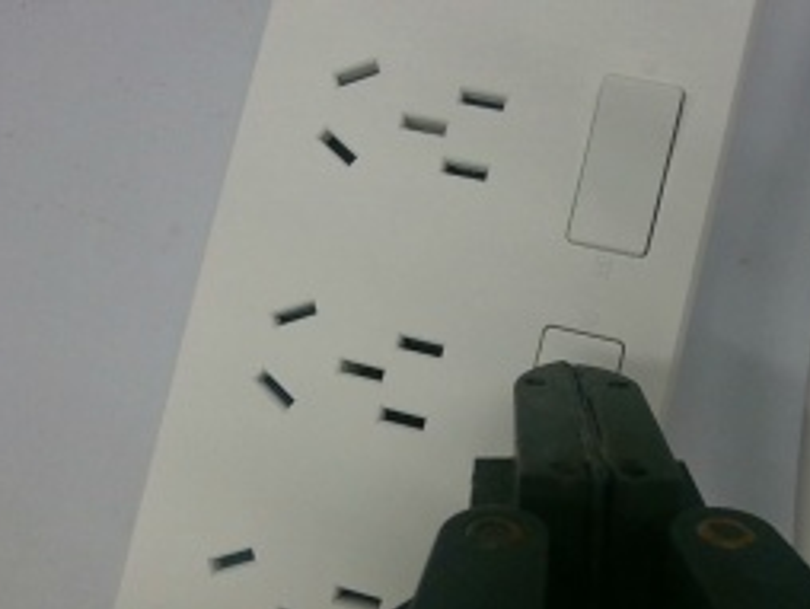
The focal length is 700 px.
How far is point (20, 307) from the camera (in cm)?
15.3
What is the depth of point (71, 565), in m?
0.148
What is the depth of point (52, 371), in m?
0.152
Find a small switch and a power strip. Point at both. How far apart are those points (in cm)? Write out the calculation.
Small switch: at (639, 103), depth: about 11.7 cm
Power strip: at (470, 186), depth: about 12.0 cm
Gap in the image plane: about 3.2 cm
Depth gap = 12.0 - 11.7 = 0.3 cm
Total distance = sqrt(gap in the image plane^2 + depth gap^2) = sqrt(3.2^2 + 0.3^2) = 3.2 cm
